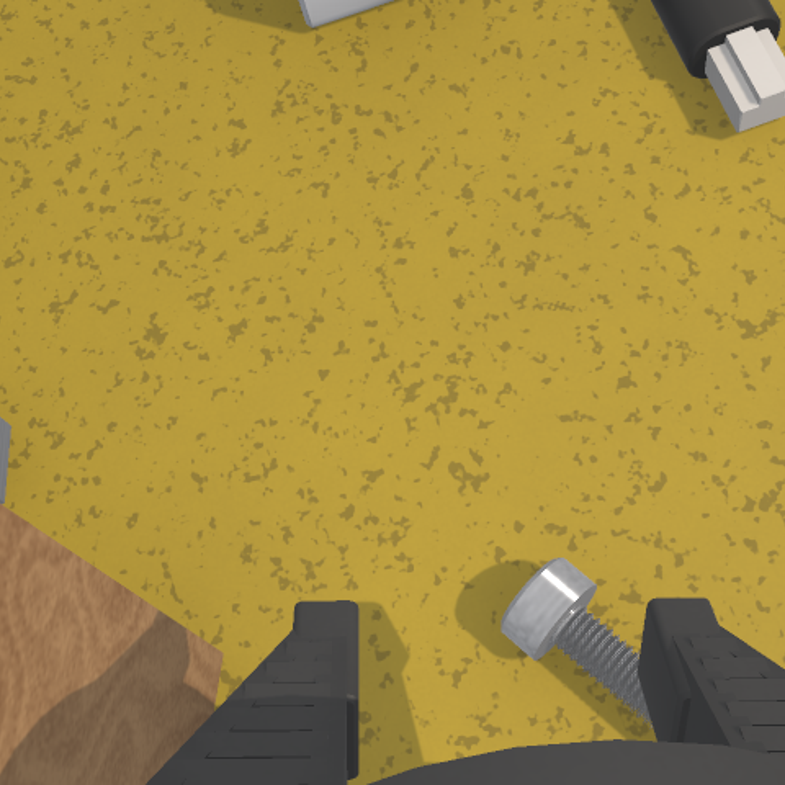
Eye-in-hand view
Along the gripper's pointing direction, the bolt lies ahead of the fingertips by 3.9cm.
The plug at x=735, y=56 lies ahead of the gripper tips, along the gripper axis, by 11.4cm.
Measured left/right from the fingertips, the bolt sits 1.7cm to the right.
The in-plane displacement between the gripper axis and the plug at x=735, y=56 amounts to 5.2cm to the right and 3.6cm up.
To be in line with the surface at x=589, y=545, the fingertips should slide 2.2cm to the right.
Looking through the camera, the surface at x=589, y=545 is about 20.2cm away.
